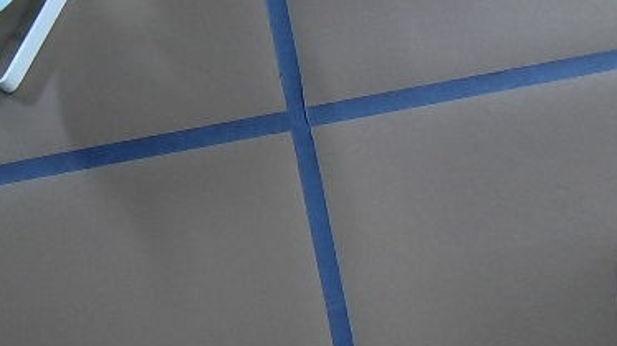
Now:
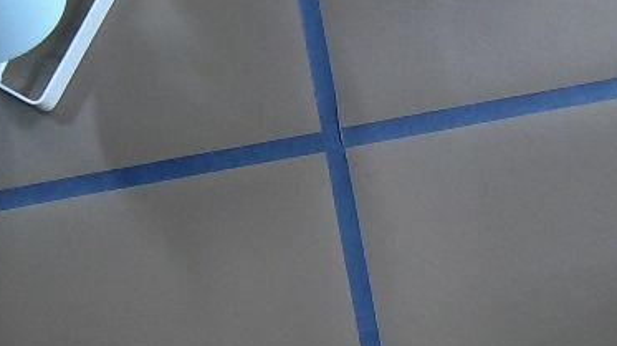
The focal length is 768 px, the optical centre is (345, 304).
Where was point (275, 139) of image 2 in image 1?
[240, 119]
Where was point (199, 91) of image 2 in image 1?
[163, 72]
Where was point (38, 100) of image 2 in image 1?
[0, 79]
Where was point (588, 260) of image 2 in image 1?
[552, 235]
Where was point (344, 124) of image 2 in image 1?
[310, 104]
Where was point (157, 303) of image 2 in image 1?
[123, 284]
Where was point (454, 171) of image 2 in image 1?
[418, 149]
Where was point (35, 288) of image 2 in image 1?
out of view
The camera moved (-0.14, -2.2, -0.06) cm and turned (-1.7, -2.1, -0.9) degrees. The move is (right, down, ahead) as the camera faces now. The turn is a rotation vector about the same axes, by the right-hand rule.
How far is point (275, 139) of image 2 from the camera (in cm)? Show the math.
In image 1: (240, 119)
Lens distortion: small
Without the rotation = (240, 119) rotated by (1.7, 2.1, 0.9) degrees = (271, 94)
Shift in y = 94 - 139 = -45 px
Pixels from centre = 94 - 304 = -210 px
Depth = (focal length · move down - pixels from centre · move ahead) / shift = (768 · (-2.2) - (-210) · (-0.06)) / (-45) = (-1689.6 - 12.6) / (-45) = -1702.2 / (-45) = 37.8 cm
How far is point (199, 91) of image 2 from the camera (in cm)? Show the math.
In image 1: (163, 72)
Lens distortion: small
Without the rotation = (163, 72) rotated by (1.7, 2.1, 0.9) degrees = (195, 46)
Shift in y = 46 - 91 = -45 px
Pixels from centre = 46 - 304 = -258 px
Depth = (focal length · move down - pixels from centre · move ahead) / shift = (768 · (-2.2) - (-258) · (-0.06)) / (-45) = (-1689.6 - 15.48) / (-45) = -1705.08 / (-45) = 37.9 cm
